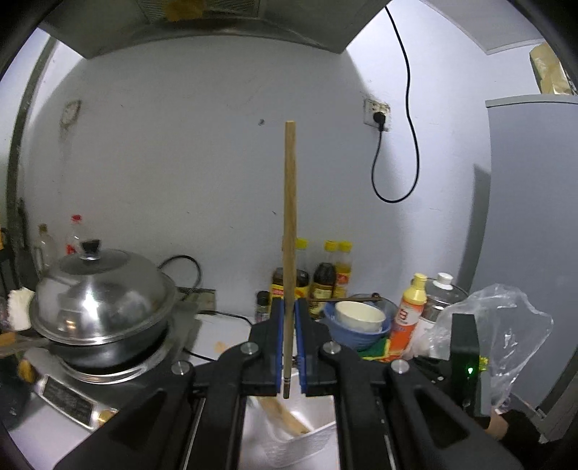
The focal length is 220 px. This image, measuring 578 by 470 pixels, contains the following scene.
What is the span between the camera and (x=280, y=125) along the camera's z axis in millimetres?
521

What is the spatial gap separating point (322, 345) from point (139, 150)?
0.644 metres

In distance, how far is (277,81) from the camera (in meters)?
0.483

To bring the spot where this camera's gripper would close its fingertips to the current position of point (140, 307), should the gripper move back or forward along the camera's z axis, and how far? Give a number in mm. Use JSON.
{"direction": "forward", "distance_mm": 150}

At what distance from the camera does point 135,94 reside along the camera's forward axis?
414 millimetres

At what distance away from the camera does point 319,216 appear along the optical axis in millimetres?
599

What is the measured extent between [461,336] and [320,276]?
43.3 cm

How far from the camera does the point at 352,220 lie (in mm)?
617

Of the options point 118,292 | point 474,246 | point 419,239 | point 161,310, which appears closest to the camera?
point 118,292

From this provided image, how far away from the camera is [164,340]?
33.8cm

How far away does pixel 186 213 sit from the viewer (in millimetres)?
540

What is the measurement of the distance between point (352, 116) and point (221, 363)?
0.664m

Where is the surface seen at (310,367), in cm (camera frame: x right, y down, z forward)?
(0.9, 4.4, 7.2)

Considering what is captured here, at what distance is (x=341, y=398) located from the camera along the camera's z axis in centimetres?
5.6

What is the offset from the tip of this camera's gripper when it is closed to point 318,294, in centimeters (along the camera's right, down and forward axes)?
(8.3, 9.1, 43.8)

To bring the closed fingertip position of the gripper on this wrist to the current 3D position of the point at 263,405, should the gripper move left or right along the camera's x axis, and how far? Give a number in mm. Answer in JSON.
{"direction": "left", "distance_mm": 29}

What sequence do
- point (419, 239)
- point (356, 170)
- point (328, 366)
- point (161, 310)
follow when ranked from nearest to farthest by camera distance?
point (328, 366) < point (161, 310) < point (356, 170) < point (419, 239)

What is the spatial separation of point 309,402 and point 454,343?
0.872 feet

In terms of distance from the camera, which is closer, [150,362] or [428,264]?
[150,362]

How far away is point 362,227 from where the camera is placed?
62.8 cm

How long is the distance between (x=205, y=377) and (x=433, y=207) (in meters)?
0.826

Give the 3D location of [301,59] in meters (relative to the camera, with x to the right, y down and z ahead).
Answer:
(0.045, -0.539, 0.471)

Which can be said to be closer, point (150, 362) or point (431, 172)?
point (150, 362)

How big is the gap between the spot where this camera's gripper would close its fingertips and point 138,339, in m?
0.261

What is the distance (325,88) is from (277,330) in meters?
0.649

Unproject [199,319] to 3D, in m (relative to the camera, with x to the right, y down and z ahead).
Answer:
(-0.246, 0.204, 0.570)

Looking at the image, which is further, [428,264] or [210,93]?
[428,264]
